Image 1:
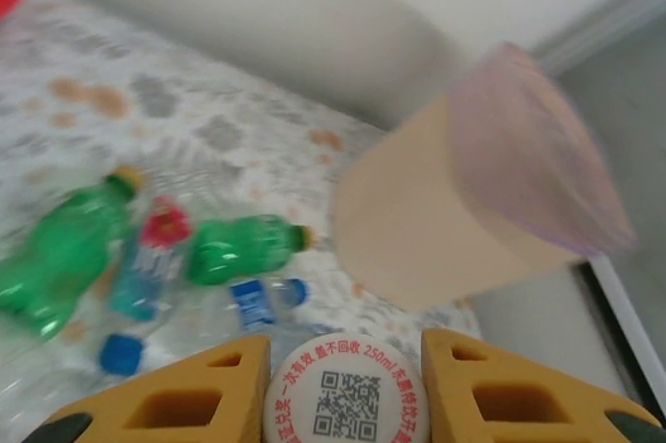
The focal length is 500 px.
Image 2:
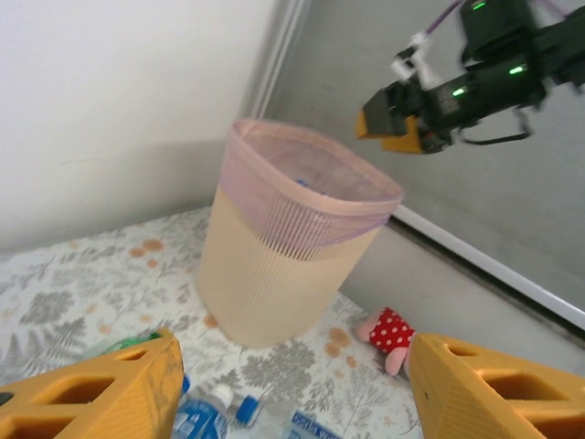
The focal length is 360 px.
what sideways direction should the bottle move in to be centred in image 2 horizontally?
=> right
